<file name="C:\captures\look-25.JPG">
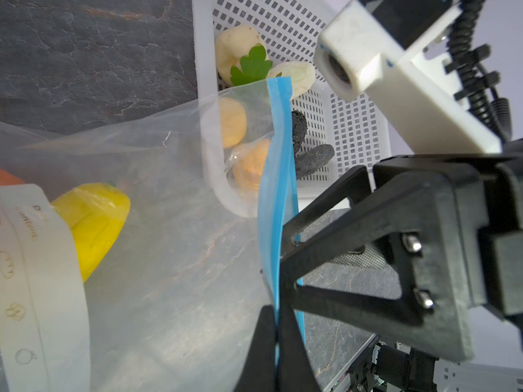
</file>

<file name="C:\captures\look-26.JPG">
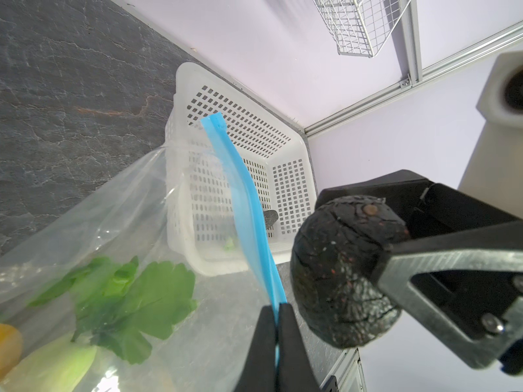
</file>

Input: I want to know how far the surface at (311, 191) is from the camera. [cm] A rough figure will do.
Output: 51 cm
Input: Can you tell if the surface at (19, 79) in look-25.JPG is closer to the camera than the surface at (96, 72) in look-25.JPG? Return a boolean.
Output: true
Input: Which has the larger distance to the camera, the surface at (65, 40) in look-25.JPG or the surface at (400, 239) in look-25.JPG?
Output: the surface at (65, 40) in look-25.JPG
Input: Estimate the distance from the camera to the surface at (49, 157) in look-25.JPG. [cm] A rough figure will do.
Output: 20 cm
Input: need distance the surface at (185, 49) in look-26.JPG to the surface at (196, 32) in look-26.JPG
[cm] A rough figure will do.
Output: 4 cm
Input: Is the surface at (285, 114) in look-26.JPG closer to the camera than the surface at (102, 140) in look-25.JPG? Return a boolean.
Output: false
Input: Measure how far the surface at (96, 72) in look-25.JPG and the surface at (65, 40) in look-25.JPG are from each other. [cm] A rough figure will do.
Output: 3 cm
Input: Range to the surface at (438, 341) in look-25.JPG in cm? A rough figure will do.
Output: 8 cm
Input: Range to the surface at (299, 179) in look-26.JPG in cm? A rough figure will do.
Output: 53 cm
